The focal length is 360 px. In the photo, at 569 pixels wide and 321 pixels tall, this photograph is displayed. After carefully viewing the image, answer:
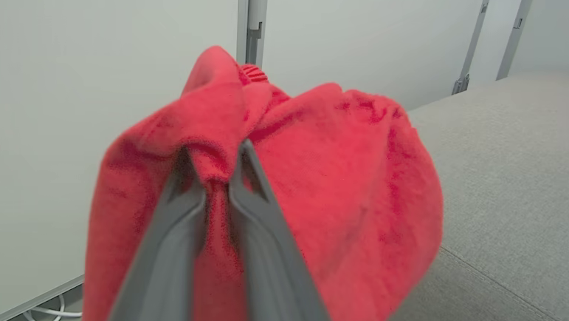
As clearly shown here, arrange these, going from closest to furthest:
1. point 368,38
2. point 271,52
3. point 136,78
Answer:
point 136,78
point 271,52
point 368,38

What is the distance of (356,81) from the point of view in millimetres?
1048

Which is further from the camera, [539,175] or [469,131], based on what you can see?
[469,131]

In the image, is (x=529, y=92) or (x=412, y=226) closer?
(x=412, y=226)

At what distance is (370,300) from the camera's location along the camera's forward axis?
12.3 cm

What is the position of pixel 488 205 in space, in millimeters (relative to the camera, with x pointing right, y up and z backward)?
(245, -53, -483)

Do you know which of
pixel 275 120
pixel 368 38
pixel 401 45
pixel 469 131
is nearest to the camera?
pixel 275 120

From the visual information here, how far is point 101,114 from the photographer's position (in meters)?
0.552

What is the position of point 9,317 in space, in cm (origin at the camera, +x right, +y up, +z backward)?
(-47.3, -27.7, -58.1)

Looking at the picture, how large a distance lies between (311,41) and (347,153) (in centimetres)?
77.6

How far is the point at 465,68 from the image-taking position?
1.552 m

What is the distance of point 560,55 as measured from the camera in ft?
4.260

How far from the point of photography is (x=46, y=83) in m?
0.471

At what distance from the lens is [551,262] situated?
41.6 centimetres

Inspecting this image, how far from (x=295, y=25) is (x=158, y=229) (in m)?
0.786

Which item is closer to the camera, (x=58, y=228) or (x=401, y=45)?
(x=58, y=228)

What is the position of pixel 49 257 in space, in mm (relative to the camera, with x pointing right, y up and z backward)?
(-407, -171, -591)

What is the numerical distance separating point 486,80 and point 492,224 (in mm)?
1277

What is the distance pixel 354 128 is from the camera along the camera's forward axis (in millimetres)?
134

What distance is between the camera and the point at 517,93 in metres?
0.837

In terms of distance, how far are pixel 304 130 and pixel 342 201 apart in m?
0.026

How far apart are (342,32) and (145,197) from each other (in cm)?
90.3

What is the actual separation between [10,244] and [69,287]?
0.522 feet
